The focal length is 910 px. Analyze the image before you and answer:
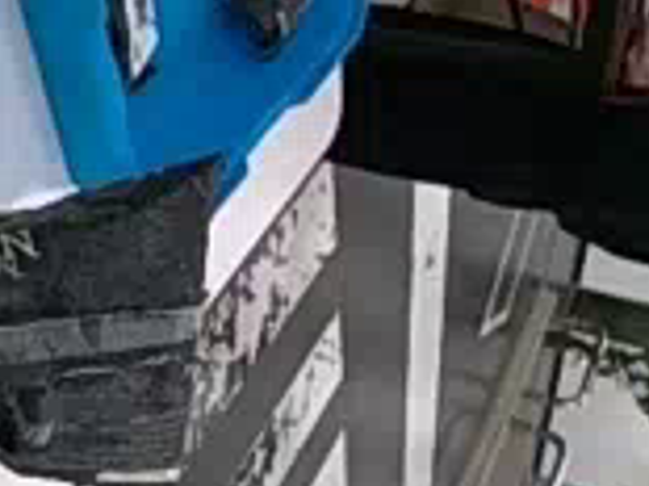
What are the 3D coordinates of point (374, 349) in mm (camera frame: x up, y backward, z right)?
(-500, -4243, 223)

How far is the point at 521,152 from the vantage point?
152.3 centimetres

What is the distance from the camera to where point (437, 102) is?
1.541 meters

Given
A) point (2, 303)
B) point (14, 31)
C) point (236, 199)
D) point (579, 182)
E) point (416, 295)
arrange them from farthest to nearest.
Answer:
point (416, 295), point (579, 182), point (236, 199), point (14, 31), point (2, 303)

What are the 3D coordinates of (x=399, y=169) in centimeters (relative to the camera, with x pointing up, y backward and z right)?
(12.6, -164.7, 12.8)

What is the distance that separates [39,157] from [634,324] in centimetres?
855.5

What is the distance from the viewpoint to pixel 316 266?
326.4cm

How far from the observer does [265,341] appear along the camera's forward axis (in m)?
2.957

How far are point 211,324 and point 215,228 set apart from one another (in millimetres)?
1822

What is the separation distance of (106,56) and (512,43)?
1140mm

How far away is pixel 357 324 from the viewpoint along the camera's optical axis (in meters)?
3.910

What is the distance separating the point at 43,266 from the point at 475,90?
4.545ft

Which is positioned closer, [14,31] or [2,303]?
[2,303]

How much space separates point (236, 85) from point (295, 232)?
233.6cm

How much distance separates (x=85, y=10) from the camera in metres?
0.456

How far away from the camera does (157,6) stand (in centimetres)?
60.5

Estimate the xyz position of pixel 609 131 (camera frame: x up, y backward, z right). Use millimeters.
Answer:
(165, -1457, 428)

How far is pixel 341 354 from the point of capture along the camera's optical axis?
3741 millimetres

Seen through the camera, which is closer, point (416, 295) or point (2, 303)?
point (2, 303)

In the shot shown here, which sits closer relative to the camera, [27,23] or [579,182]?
[27,23]

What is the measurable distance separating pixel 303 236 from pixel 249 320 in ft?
1.363

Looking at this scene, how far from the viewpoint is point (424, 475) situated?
19.974 ft

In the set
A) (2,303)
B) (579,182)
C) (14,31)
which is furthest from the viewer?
(579,182)
